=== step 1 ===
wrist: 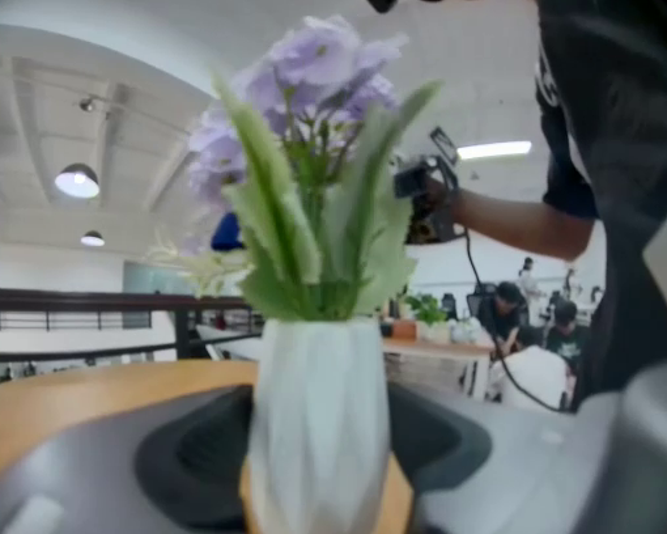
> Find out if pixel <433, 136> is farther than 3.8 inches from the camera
Yes
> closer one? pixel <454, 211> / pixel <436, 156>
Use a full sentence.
Comparing pixel <454, 211> and pixel <436, 156>, the smaller distance from the camera belongs to pixel <436, 156>.
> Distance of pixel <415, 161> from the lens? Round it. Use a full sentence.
Pixel <415, 161> appears at a camera distance of 9 inches.
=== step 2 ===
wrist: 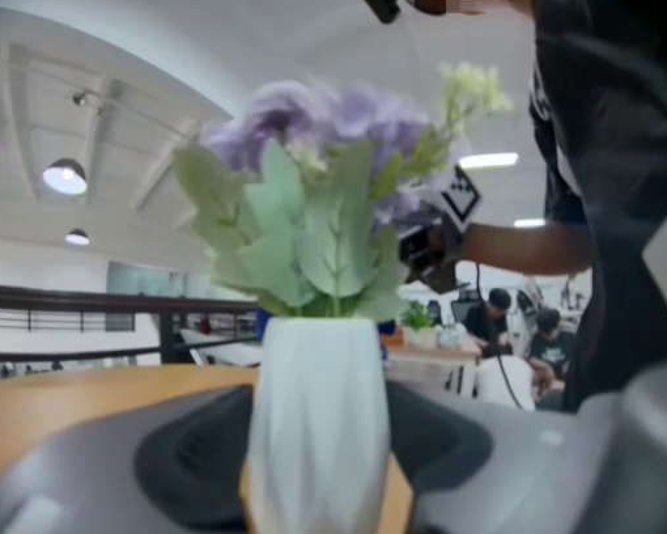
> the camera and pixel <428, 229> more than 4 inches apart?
Yes
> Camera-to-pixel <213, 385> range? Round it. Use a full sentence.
The camera is separated from pixel <213, 385> by 17 inches.
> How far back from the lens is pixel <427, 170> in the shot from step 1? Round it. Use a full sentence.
Measured from the camera, pixel <427, 170> in the shot from step 1 is 9 inches away.
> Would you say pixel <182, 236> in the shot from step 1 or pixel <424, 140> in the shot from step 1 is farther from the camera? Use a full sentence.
Of pixel <182, 236> in the shot from step 1 and pixel <424, 140> in the shot from step 1, the more remote from the camera is pixel <182, 236> in the shot from step 1.
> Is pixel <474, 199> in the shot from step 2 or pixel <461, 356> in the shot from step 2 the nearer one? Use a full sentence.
Checking pixel <474, 199> in the shot from step 2 against pixel <461, 356> in the shot from step 2, the one with less depth is pixel <474, 199> in the shot from step 2.
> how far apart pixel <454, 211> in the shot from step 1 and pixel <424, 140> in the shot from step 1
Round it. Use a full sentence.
The direct distance between pixel <454, 211> in the shot from step 1 and pixel <424, 140> in the shot from step 1 works out to 5 inches.
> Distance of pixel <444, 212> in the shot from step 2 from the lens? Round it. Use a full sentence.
Measured from the camera, pixel <444, 212> in the shot from step 2 is 8 inches away.
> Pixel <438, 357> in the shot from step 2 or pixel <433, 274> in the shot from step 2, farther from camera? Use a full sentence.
Between pixel <438, 357> in the shot from step 2 and pixel <433, 274> in the shot from step 2, the more distant from the lens is pixel <438, 357> in the shot from step 2.
